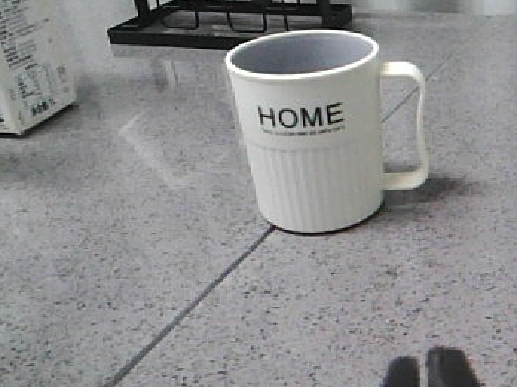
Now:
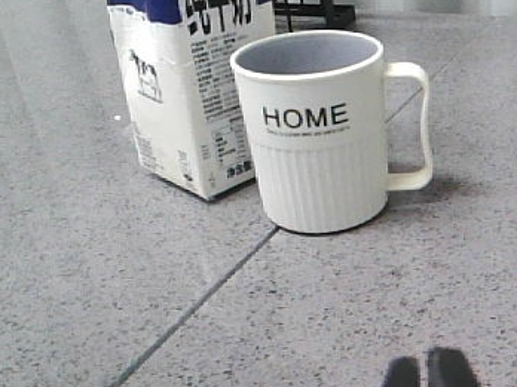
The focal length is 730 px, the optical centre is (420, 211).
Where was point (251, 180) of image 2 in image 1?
[247, 179]
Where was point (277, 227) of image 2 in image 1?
[272, 227]
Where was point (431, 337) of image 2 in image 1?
[426, 336]
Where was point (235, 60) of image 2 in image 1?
[230, 59]
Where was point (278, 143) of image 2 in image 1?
[273, 142]
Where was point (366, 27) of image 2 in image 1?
[362, 26]
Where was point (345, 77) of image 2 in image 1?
[341, 77]
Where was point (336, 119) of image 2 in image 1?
[331, 118]
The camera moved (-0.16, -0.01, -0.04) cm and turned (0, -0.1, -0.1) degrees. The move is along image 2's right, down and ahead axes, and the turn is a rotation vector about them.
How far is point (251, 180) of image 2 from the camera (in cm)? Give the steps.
In image 1: (247, 179)
Lens distortion: small
Without the rotation = (247, 179) rotated by (0, 0.1, 0.1) degrees = (248, 179)
Parallax in x = 248 - 251 = -3 px, too small to triangulate
Estimated depth ≈ 47.9 cm
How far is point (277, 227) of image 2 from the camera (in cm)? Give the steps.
In image 1: (272, 227)
Lens distortion: small
Without the rotation = (272, 227) rotated by (0, 0.1, 0.1) degrees = (273, 227)
Parallax in x = 273 - 277 = -4 px, too small to triangulate
Estimated depth ≈ 42.7 cm
